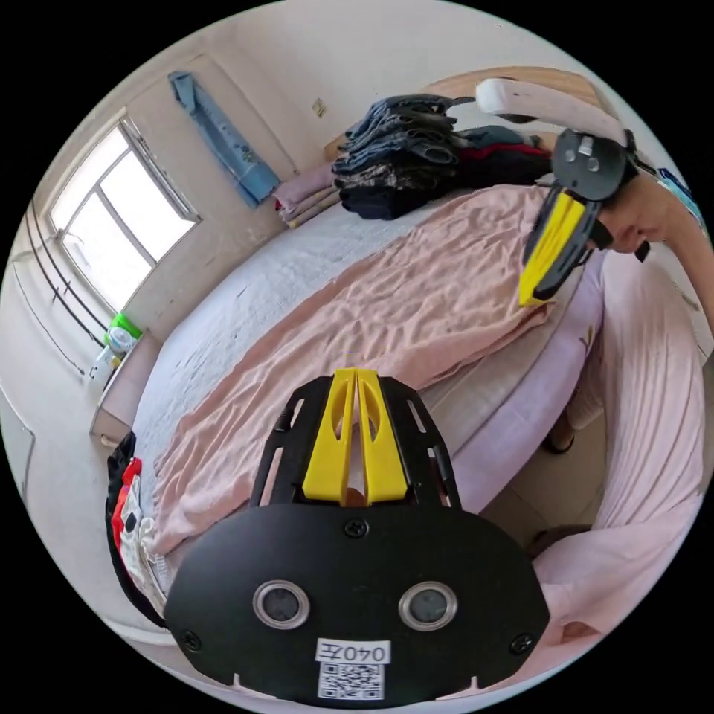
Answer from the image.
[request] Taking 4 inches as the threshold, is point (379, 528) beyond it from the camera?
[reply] no
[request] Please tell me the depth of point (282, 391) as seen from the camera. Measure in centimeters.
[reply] Maybe 33.5 centimeters.
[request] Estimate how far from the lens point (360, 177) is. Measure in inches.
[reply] 26.5 inches from the camera.
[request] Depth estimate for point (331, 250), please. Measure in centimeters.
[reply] 74.7 centimeters from the camera.
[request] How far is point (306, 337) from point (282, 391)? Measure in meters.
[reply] 0.105 meters or so.
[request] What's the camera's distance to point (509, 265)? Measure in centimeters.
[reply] Around 24.6 centimeters.
